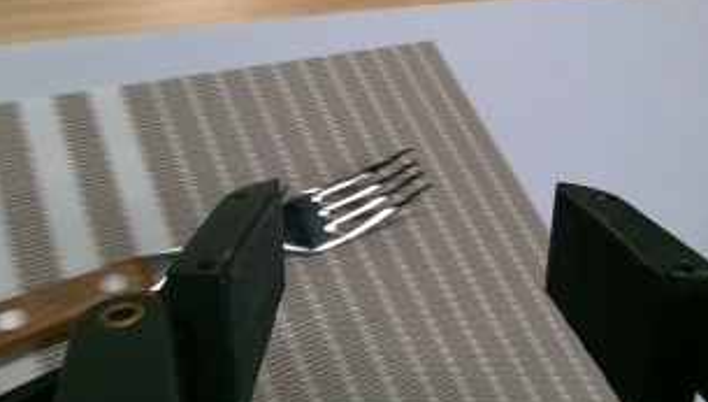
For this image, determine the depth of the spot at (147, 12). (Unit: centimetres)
Maybe 24.2 centimetres.
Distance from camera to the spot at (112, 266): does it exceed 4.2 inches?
yes
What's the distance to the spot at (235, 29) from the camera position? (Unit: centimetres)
Its depth is about 22.6 centimetres.
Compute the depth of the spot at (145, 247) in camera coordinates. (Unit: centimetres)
I'd estimate 17.2 centimetres.
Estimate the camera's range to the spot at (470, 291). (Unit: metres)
I'd say 0.201 metres.
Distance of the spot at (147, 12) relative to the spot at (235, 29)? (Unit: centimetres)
5.0 centimetres
